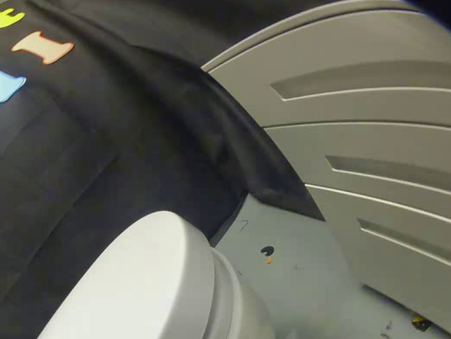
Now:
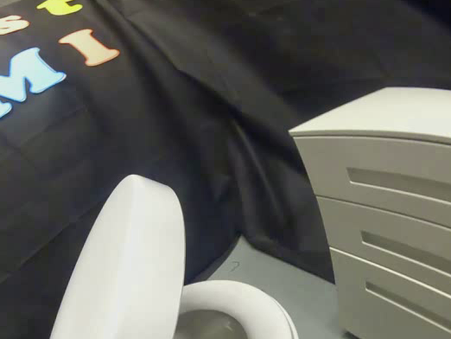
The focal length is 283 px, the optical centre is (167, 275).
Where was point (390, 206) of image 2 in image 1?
[340, 115]
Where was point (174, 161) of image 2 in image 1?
[158, 132]
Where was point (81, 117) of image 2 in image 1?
[52, 112]
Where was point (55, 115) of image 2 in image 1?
[26, 117]
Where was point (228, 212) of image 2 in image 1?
[229, 171]
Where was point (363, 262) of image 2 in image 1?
[348, 195]
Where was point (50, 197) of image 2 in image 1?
[43, 193]
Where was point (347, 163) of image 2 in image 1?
[269, 80]
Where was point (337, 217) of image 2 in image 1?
[294, 148]
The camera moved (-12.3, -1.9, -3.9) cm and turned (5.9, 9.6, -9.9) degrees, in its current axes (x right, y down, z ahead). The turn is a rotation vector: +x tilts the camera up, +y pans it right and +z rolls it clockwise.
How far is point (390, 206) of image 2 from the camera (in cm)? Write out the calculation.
Same point in image 1: (340, 115)
Lens distortion: too large to triangulate
Estimated depth ≈ 24.6 cm
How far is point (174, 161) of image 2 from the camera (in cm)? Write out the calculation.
Same point in image 1: (158, 132)
Lens distortion: too large to triangulate
Estimated depth ≈ 101.4 cm
